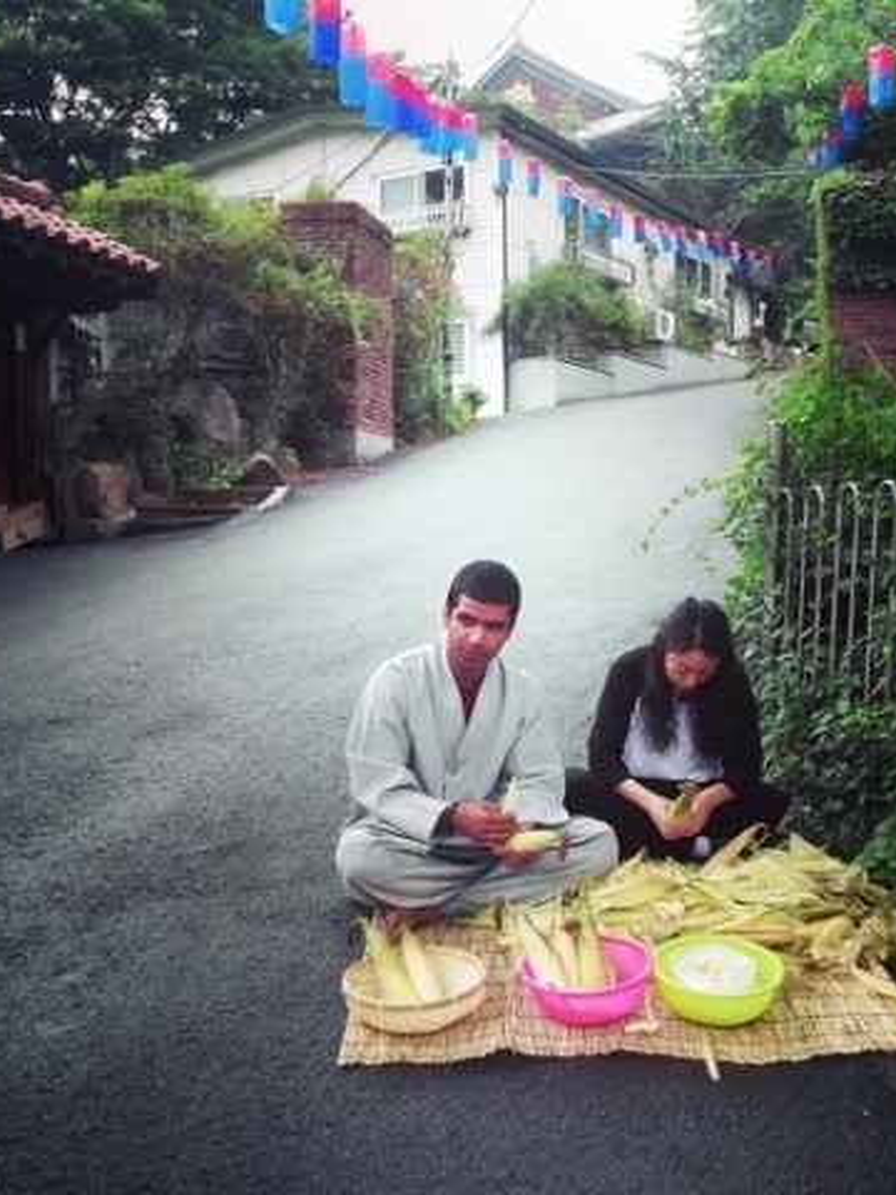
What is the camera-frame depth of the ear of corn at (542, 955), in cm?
373.6
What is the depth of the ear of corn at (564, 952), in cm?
370.5
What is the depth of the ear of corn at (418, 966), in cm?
354.5
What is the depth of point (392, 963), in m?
3.545
